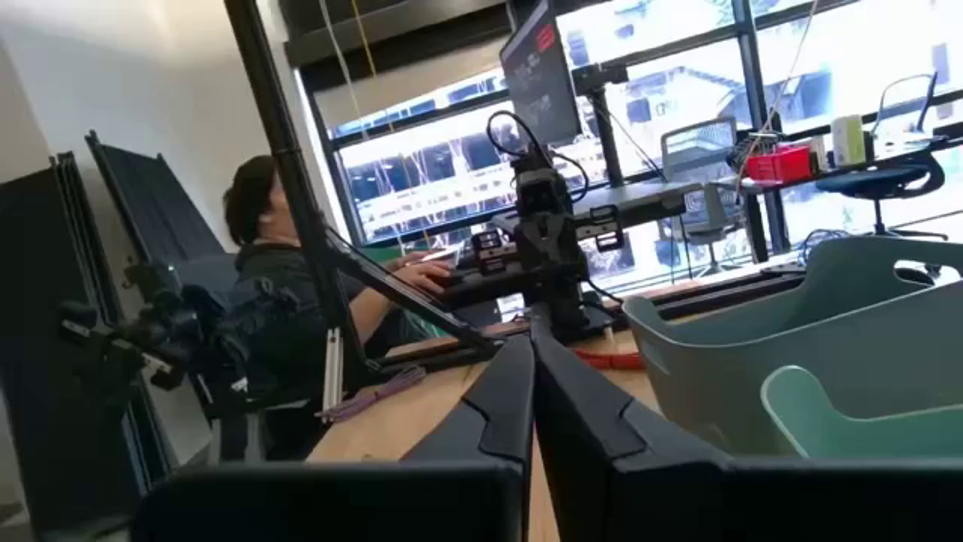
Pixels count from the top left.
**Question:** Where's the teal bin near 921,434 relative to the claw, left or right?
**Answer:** Right.

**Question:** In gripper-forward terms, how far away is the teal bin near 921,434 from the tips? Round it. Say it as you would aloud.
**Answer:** Fourteen centimetres.

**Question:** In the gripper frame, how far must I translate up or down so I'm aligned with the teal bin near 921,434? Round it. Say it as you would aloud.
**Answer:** Down fourteen centimetres.

